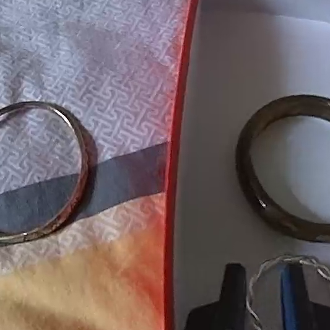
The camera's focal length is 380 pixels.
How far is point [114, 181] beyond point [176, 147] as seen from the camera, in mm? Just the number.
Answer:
23
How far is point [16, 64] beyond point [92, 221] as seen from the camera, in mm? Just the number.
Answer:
43
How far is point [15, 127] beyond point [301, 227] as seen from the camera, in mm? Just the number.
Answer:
33
